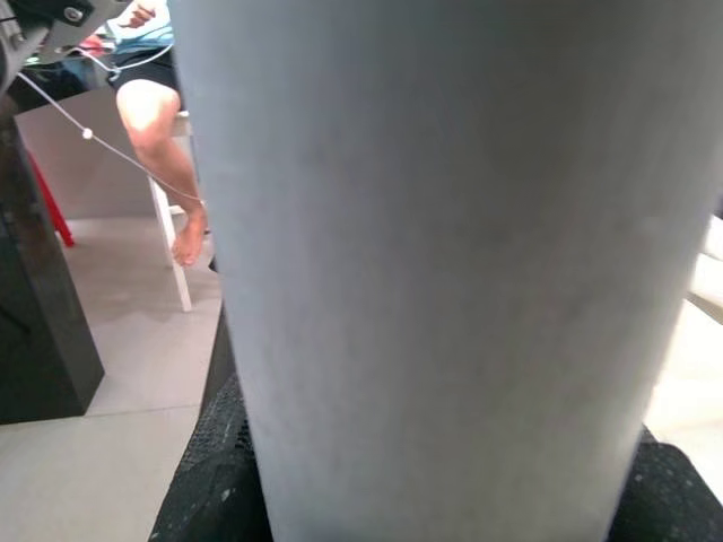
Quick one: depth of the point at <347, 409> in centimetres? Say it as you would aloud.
six centimetres
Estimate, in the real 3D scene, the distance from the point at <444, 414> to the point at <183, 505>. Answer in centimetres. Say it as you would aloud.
three centimetres
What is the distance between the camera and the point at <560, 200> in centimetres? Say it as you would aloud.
four centimetres
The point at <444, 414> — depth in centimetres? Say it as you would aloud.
five centimetres
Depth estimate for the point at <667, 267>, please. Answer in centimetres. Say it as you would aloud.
five centimetres
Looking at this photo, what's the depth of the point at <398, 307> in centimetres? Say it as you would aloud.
five centimetres
